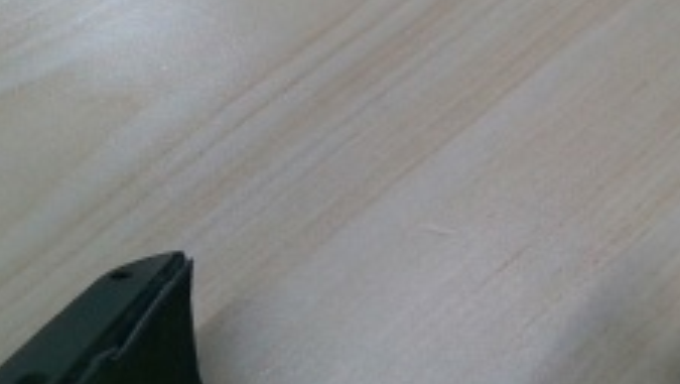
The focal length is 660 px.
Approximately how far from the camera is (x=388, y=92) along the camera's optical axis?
5.52 inches

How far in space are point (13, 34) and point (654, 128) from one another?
14.1 cm

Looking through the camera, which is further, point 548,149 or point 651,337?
point 548,149

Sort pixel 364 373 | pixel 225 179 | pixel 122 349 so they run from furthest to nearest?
pixel 225 179 → pixel 364 373 → pixel 122 349

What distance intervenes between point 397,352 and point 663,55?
0.089 m

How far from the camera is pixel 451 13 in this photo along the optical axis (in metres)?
0.152

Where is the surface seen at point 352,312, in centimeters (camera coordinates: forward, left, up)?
(11.5, -0.2, -2.1)

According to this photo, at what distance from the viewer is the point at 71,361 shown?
6.5cm

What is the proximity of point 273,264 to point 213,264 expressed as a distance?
0.011m

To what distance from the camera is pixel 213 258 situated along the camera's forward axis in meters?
0.122

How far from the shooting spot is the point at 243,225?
12.5cm

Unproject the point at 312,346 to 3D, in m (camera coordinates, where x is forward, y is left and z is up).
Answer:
(0.112, 0.005, -0.027)

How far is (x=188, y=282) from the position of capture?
3.58 inches

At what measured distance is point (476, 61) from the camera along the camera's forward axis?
0.144 metres

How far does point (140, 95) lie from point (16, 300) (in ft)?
0.161

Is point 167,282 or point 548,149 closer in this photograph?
point 167,282

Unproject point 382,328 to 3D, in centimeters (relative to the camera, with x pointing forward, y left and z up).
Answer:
(11.3, -0.7, -2.4)

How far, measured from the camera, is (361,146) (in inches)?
5.25

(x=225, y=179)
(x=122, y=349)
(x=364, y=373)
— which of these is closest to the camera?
(x=122, y=349)

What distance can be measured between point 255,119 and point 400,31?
0.039 m

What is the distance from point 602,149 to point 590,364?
4.5cm

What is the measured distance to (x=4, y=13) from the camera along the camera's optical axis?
6.21 inches

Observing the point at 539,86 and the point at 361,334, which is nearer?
the point at 361,334
